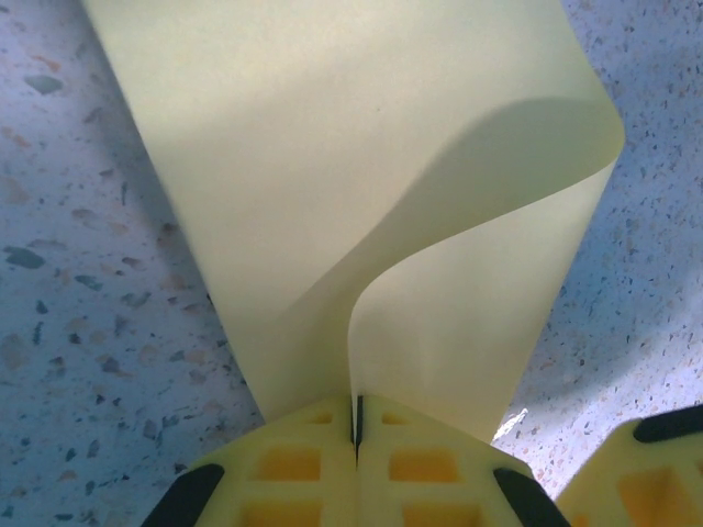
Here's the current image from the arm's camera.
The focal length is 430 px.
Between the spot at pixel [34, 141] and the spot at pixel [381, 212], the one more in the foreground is the spot at pixel [34, 141].
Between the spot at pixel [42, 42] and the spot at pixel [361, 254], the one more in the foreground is the spot at pixel [42, 42].
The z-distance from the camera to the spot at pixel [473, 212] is 4.0 in.
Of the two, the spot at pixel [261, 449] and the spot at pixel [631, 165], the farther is the spot at pixel [631, 165].
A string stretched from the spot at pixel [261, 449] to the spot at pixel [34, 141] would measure 2.3 in.
